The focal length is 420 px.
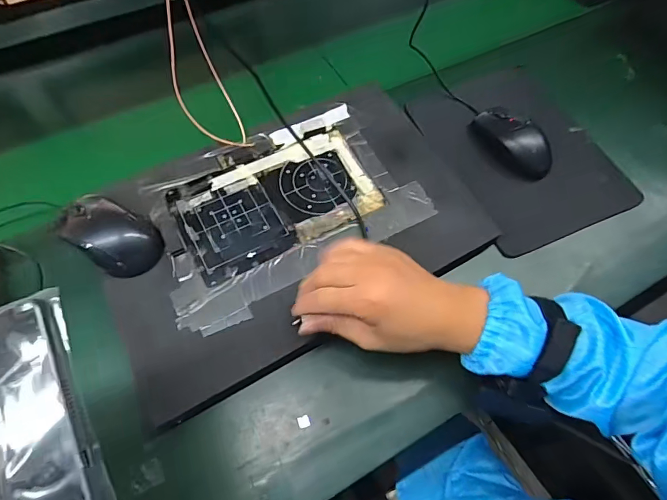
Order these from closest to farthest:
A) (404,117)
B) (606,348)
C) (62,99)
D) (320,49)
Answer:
(606,348) → (404,117) → (320,49) → (62,99)

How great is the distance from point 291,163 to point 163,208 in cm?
14.8

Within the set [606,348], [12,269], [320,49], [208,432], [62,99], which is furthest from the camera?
[62,99]

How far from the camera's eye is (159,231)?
442 millimetres

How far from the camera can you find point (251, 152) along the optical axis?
0.491 m

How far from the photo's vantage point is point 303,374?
0.408 m

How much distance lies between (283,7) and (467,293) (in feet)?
2.036

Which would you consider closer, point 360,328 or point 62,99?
point 360,328

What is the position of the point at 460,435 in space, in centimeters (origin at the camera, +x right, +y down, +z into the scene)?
(18.0, 26.0, 58.6)

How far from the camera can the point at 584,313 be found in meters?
0.350

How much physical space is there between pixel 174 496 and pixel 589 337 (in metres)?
0.373

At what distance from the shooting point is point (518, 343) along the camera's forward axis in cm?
33.5

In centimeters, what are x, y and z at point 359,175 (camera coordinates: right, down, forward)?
(3.0, -8.5, 48.2)

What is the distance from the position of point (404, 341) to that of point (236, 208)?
0.233 m

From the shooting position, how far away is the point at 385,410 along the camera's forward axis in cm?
40.3

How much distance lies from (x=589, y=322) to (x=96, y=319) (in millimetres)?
461

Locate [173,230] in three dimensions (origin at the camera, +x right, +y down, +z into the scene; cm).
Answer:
(-16.5, -2.0, 44.5)

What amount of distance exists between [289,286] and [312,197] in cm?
10.9

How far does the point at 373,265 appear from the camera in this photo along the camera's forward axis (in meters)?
0.350

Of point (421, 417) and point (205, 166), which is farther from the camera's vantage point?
point (205, 166)

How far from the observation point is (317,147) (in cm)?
49.4

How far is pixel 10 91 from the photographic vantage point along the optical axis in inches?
26.89

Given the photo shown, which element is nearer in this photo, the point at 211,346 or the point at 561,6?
the point at 211,346
